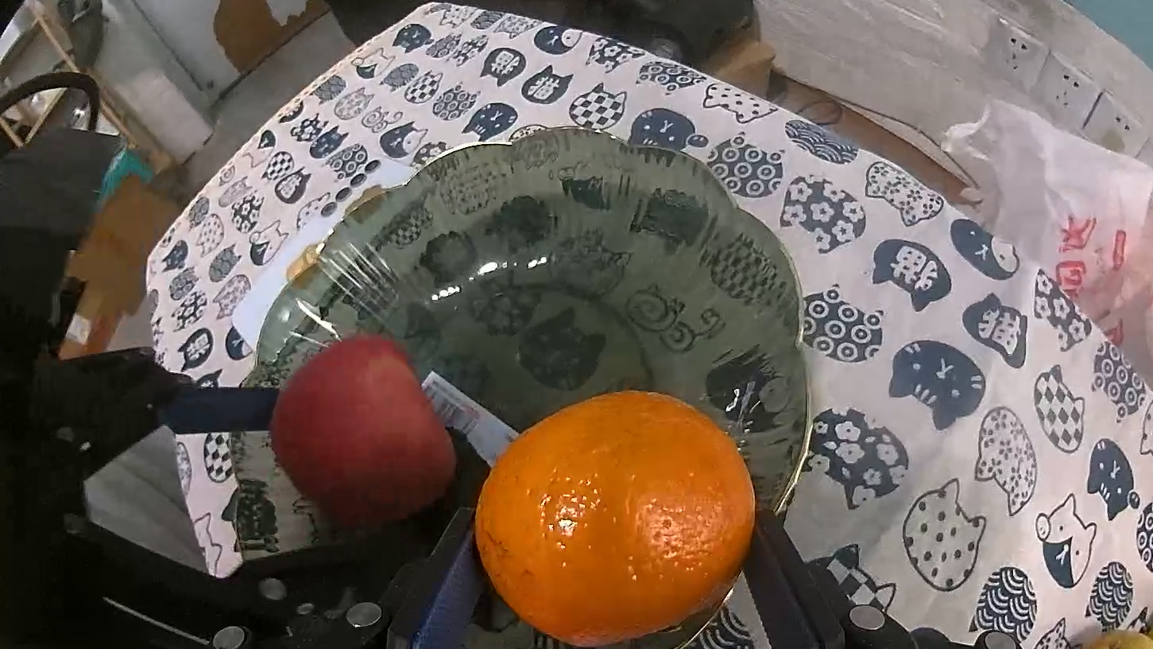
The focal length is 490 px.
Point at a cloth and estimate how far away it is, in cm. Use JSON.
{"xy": [995, 472], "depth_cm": 14.9}
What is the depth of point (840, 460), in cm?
16.6
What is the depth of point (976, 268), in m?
0.177
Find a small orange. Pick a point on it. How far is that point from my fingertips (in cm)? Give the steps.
Where the fingertips would meet: pixel (619, 532), depth ~ 12.9 cm
Small orange: pixel (616, 519), depth ~ 8.7 cm
Ahead = object depth - fingertip depth = 8.7 - 12.9 = -4.2 cm
Right of the fingertips ~ -0.1 cm
Down from the fingertips ~ -1.4 cm
Total distance = sqrt(ahead**2 + right**2 + down**2) = sqrt((-4.2)**2 + (-0.1)**2 + (-1.4)**2) = 4.4 cm
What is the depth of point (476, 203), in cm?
24.7
